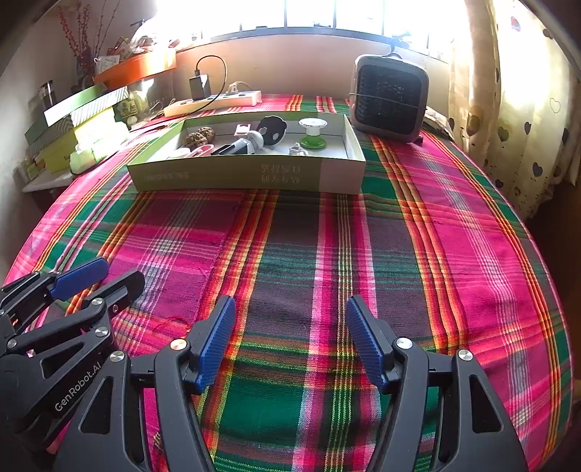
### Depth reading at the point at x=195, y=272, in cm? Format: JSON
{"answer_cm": 14.0}

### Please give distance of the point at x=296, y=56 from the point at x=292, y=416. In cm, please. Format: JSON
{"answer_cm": 72.6}

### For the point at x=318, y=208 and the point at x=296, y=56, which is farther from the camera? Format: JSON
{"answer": "point at x=296, y=56"}

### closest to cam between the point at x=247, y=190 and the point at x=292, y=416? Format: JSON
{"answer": "point at x=292, y=416"}

